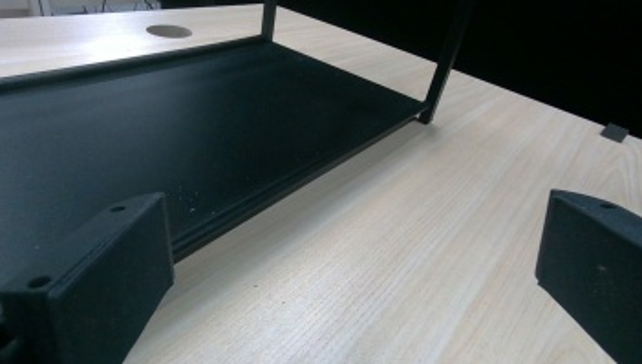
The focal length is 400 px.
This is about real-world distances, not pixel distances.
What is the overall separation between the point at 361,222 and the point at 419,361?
7.8cm

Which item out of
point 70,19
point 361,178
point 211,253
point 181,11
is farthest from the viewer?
point 181,11

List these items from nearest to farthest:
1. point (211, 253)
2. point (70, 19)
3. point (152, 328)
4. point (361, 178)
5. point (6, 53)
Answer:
1. point (152, 328)
2. point (211, 253)
3. point (361, 178)
4. point (6, 53)
5. point (70, 19)

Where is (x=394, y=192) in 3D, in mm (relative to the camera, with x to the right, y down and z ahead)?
(44, 7, 238)

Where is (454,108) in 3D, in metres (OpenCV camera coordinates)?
(0.128, -0.070, 0.378)

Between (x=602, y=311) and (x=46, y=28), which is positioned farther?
(x=46, y=28)

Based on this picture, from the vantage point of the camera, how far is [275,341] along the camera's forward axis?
0.472 ft

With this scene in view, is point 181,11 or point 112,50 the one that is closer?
point 112,50

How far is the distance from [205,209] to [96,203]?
0.154 feet

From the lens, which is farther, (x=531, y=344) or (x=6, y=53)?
(x=6, y=53)

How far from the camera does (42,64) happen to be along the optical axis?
0.30 meters

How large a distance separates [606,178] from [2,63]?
0.48 meters

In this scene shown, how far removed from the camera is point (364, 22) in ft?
2.98

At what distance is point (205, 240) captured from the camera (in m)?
0.17

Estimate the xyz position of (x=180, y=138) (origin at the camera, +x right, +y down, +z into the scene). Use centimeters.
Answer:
(-8.2, -2.6, 23.1)

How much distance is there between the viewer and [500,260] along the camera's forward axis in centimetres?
20.4

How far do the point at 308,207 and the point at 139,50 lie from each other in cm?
26.0

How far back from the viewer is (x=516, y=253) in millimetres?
211

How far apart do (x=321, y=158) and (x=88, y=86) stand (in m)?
0.17

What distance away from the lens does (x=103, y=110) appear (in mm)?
241

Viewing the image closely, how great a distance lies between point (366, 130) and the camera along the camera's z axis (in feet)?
0.92

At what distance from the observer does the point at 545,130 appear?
37.8 cm

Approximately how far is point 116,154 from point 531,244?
0.755 feet
